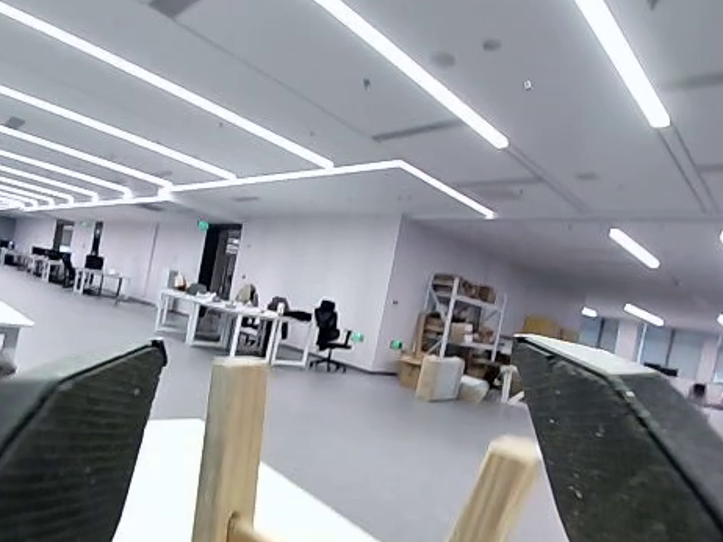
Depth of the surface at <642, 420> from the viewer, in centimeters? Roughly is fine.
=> 6
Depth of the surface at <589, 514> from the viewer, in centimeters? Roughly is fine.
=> 7
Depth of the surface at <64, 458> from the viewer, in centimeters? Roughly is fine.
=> 6
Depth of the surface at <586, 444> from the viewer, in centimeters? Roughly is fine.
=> 7
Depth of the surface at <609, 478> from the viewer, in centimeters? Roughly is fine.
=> 7
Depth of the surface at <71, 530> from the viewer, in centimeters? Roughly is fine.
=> 6
